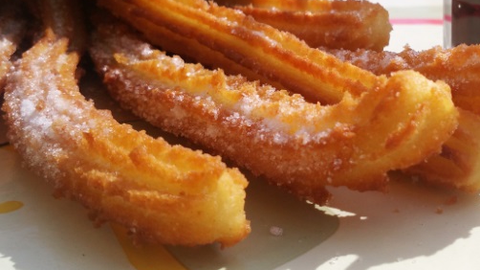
Q1. How wide does the hand have to open to take the fried churro at (112,147) (mm)? Digits only.
A1. 23

Q2. How far away from the viewer does the fried churro at (112,147) sit (mm)? Digits only.
A2. 235

